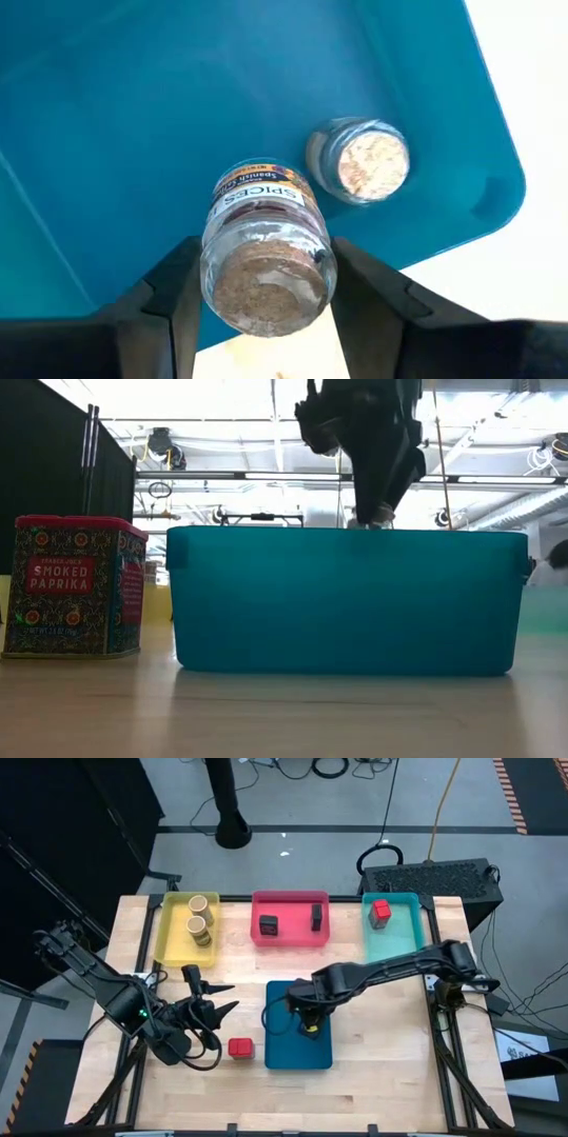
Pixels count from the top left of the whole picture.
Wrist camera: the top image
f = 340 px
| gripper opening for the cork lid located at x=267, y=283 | 2.9 cm |
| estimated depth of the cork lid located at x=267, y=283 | 8.6 cm |
